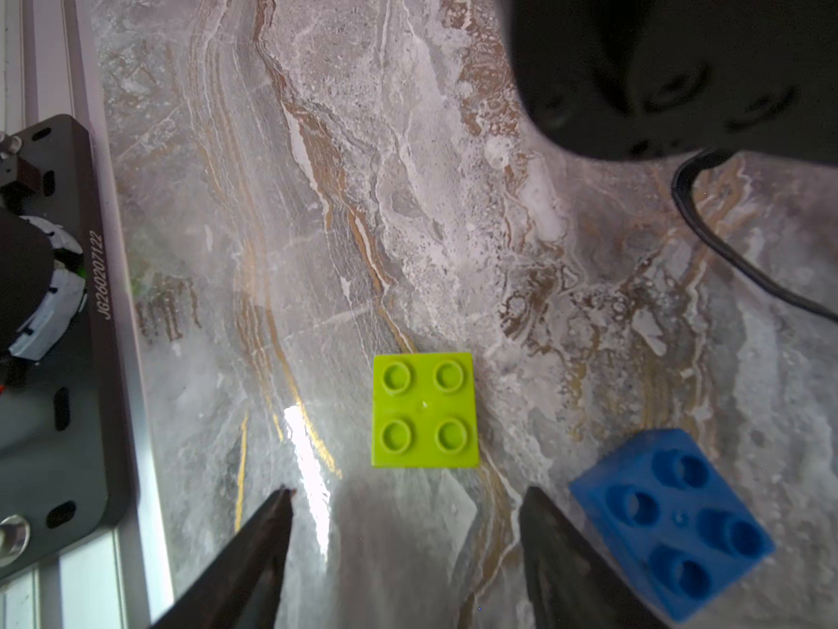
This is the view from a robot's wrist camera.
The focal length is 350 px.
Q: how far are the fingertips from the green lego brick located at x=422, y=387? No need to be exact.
Around 3 cm, I'd say.

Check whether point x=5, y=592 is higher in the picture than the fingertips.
No.

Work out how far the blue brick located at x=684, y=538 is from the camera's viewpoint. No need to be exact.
I'd estimate 9 cm.

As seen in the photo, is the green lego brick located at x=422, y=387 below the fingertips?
No.

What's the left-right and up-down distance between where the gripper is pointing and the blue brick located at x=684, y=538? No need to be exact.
7 cm right and 0 cm down, roughly.

